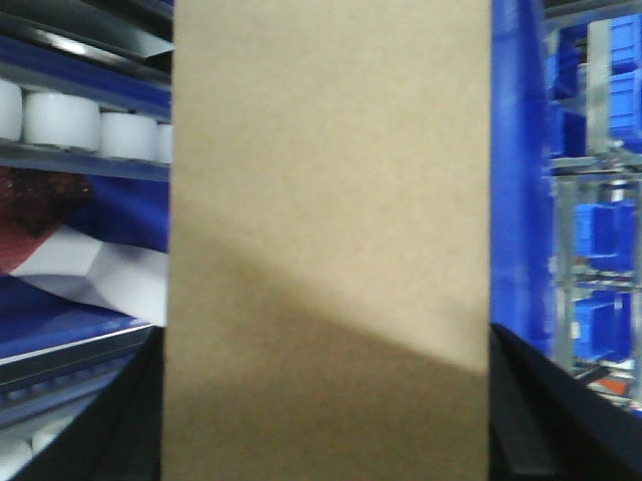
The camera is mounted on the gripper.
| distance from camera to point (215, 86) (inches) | 3 |
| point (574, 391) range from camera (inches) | 3 |
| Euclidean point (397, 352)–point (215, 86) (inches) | 2 |
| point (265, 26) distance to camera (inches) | 3 |
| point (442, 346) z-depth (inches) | 3 |
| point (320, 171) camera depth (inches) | 3 |
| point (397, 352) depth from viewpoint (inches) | 3 |
